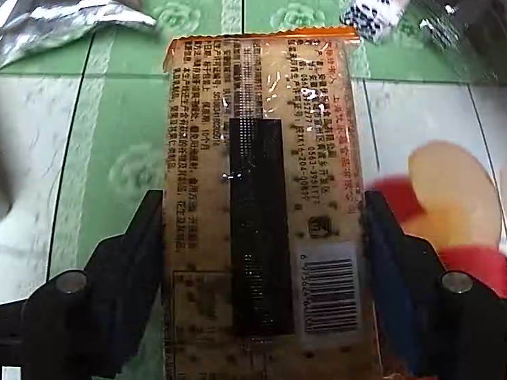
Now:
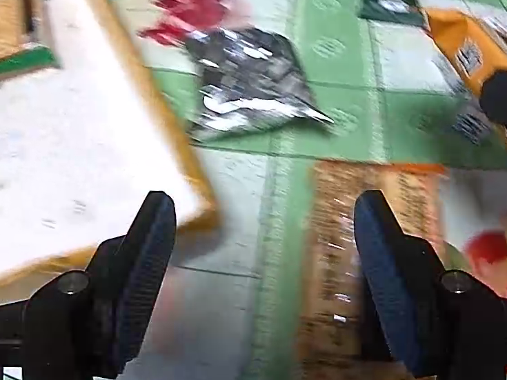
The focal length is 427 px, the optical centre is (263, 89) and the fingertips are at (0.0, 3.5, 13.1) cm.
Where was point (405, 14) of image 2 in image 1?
out of view
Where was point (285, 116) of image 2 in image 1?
[86, 23]
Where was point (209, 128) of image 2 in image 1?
[0, 51]
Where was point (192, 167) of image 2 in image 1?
out of view
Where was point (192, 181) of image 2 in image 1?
out of view
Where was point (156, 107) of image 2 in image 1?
out of view
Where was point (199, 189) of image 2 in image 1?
out of view
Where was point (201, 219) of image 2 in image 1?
out of view
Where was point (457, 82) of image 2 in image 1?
out of view
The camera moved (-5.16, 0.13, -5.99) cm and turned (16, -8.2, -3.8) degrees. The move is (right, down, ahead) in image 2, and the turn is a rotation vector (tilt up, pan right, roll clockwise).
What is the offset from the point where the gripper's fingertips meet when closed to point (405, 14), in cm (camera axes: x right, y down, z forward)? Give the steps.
Same point in image 1: out of view, so can't triangulate
Estimated depth ≈ 30.8 cm
Right of the camera ≈ 10.8 cm
Down from the camera ≈ -5.7 cm
Offset = (right, down, depth) - fingertips = (10.8, -5.7, 30.8) - (0.0, 3.5, 13.1) = (10.8, -9.2, 17.7) cm
Between the fingers? no
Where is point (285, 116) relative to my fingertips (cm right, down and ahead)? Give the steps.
Same point in image 1: (86, 23)
Lens distortion: large, but it has little effect on this depth
With the camera's turn undone = (86, 23) rotated by (-16, 8.2, 3.8) degrees = (156, 134)
Parallax in x = 156 - 285 = -129 px
Pixels from centre = 156 - 263 = -107 px
Depth = (focal length × move right - pixels from centre × move ahead) / parallax = (427 × (-5.16) - (-107) × (-5.99)) / (-129) = (-2203.32 - 640.93) / (-129) = -2844.25 / (-129) = 22.0 cm
Right of the camera = (x - centre x) × depth / focal length = (285 - 263) × 22.0 / 427 = 1.1 cm
Down from the camera = (y - centre y) × depth / focal length = (116 - 89) × 22.0 / 427 = 1.4 cm
Offset = (right, down, depth) - fingertips = (1.1, 1.4, 22.0) - (0.0, 3.5, 13.1) = (1.1, -2.1, 8.9) cm
Between the fingers? no
